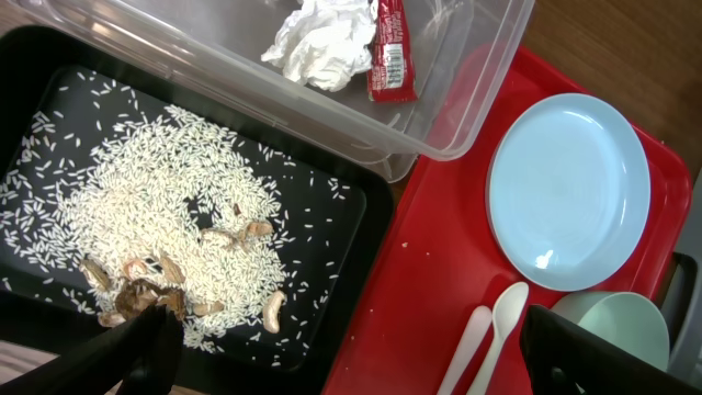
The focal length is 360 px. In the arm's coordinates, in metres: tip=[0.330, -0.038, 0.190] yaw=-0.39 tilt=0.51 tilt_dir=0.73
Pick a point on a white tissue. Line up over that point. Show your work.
White tissue: pixel (320, 53)
Where the gripper would land: (291, 240)
Offset right in the image ≈ 0.017 m
Offset up in the image ≈ 0.141 m
Image right, in the arm's axes = (cos(yaw), sin(yaw)) = (cos(-0.39), sin(-0.39)) = (0.925, -0.380)
Image up, in the arm's axes = (-sin(yaw), cos(yaw)) = (0.380, 0.925)
Move = offset right × image right + offset up × image up = 0.017 × (0.925, -0.380) + 0.141 × (0.380, 0.925) = (0.069, 0.124) m
Goal = tip + move = (0.330, -0.038) + (0.069, 0.124) = (0.399, 0.086) m
Length of the move = √(0.069² + 0.124²) = 0.142 m
Lined up before moving (within 0.02 m)? 0.142 ≥ 0.02, so no
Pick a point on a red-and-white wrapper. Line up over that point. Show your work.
Red-and-white wrapper: pixel (391, 72)
Where the gripper would land: (291, 240)
Offset right in the image ≈ 0.073 m
Offset up in the image ≈ 0.134 m
Image right, in the arm's axes = (cos(yaw), sin(yaw)) = (cos(-0.39), sin(-0.39)) = (0.925, -0.380)
Image up, in the arm's axes = (-sin(yaw), cos(yaw)) = (0.380, 0.925)
Move = offset right × image right + offset up × image up = 0.073 × (0.925, -0.380) + 0.134 × (0.380, 0.925) = (0.118, 0.096) m
Goal = tip + move = (0.330, -0.038) + (0.118, 0.096) = (0.448, 0.058) m
Length of the move = √(0.118² + 0.096²) = 0.152 m
Lined up before moving (within 0.02 m)? 0.152 ≥ 0.02, so no
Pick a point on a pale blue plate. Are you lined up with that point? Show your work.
Pale blue plate: pixel (568, 180)
Where the gripper would land: (291, 240)
Offset right in the image ≈ 0.273 m
Offset up in the image ≈ 0.056 m
Image right, in the arm's axes = (cos(yaw), sin(yaw)) = (cos(-0.39), sin(-0.39)) = (0.925, -0.380)
Image up, in the arm's axes = (-sin(yaw), cos(yaw)) = (0.380, 0.925)
Move = offset right × image right + offset up × image up = 0.273 × (0.925, -0.380) + 0.056 × (0.380, 0.925) = (0.274, -0.052) m
Goal = tip + move = (0.330, -0.038) + (0.274, -0.052) = (0.604, -0.090) m
Length of the move = √(0.274² + (-0.052)²) = 0.279 m
Lined up (within 0.02 m)? 0.279 ≥ 0.02, so no
